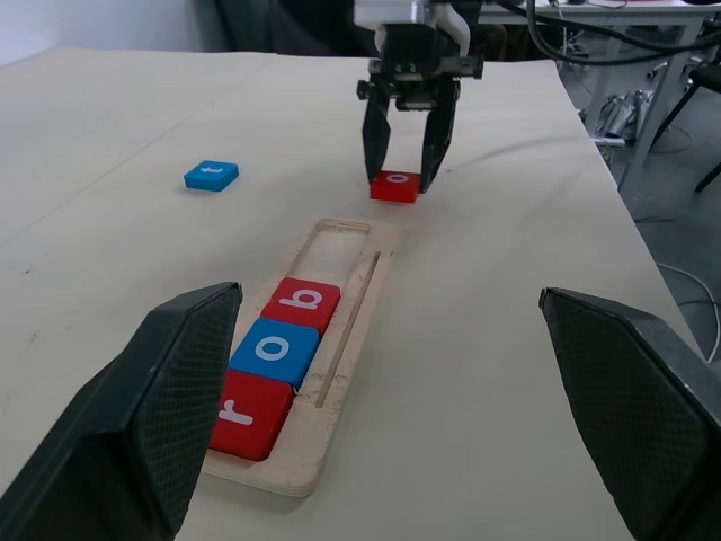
Is it the case that the spot at pixel (x=390, y=219) is closer to the camera than the spot at pixel (x=127, y=140)? (yes/no)

Yes.

Depth estimate for the spot at pixel (x=237, y=479), please.

14.2cm.

Which is closer to the camera if you compare the spot at pixel (x=163, y=469) and the spot at pixel (x=58, y=216)?

The spot at pixel (x=163, y=469).

What distance is there between the spot at pixel (x=237, y=479) and the spot at pixel (x=384, y=99)?

24.9cm.

Give the depth of the spot at pixel (x=45, y=237) relative to the camera.

27.3cm.

